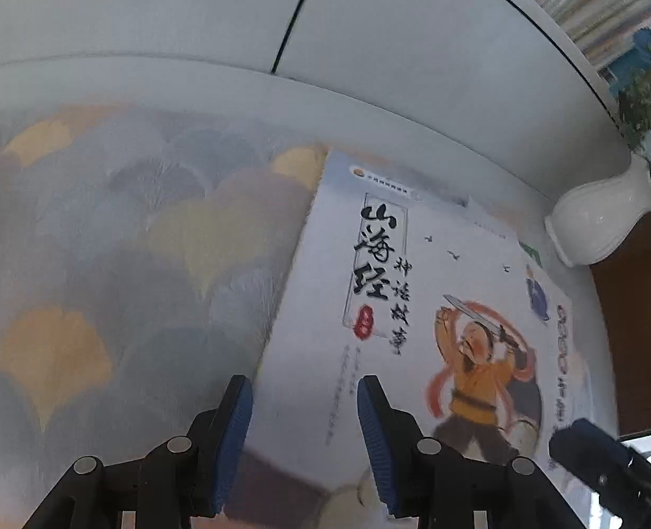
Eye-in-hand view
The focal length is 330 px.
I'd like the distance from the camera to point [534, 397].
19.8 cm
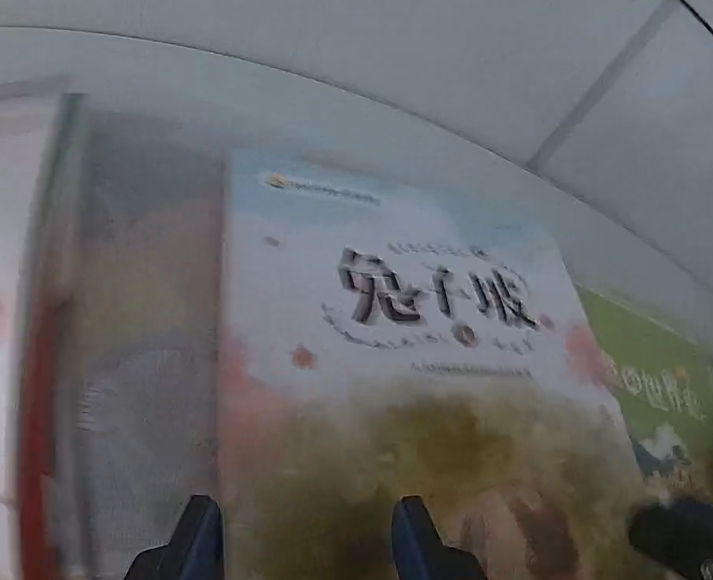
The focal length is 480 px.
I'd like the distance from the camera to point [421, 65].
27.7 cm
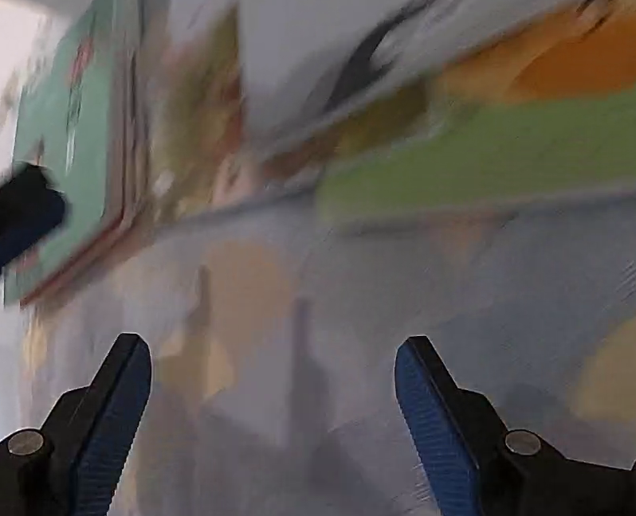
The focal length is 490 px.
I'd like the distance from the camera to point [157, 133].
26.0 cm
